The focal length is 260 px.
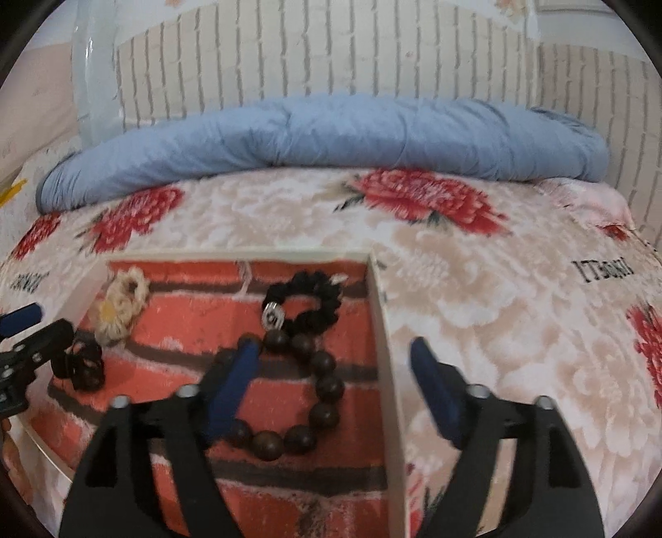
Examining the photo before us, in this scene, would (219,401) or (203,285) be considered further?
(203,285)

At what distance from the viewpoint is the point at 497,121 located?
1.482 ft

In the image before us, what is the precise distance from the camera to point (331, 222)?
317 mm

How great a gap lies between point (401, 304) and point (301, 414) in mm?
126

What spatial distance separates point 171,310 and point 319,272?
5.75 inches

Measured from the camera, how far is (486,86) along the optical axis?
67.5 centimetres

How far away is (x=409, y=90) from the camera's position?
2.390 feet

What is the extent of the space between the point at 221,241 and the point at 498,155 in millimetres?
587

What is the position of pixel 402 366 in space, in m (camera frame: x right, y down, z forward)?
(0.052, 0.069, 0.173)

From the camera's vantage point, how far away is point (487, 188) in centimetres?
45.8

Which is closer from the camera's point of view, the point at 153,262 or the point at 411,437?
the point at 411,437

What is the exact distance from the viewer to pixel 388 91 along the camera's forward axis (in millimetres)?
735

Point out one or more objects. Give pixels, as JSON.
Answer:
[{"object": "bead bracelet", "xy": [326, 389]}]

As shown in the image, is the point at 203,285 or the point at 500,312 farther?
the point at 203,285

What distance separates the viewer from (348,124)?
463 mm

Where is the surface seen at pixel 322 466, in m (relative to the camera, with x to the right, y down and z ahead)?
(-0.005, 0.114, 0.117)

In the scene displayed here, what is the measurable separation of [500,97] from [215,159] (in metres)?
1.09

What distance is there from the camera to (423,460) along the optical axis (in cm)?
11.8
